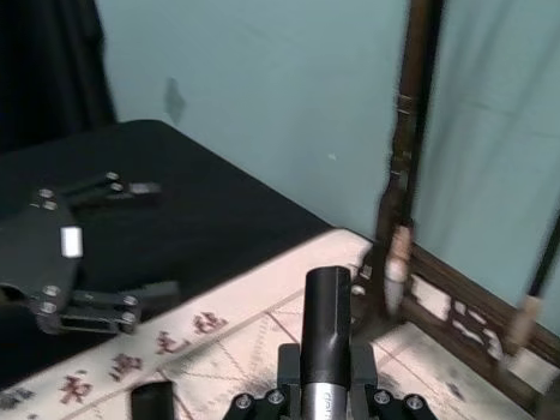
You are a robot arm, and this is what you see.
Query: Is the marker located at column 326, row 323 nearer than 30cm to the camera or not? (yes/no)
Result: Yes
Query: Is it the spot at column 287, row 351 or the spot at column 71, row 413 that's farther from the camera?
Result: spot at column 71, row 413
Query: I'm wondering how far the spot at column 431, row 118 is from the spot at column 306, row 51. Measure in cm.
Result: 15.0
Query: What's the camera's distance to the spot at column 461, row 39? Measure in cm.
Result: 33.2
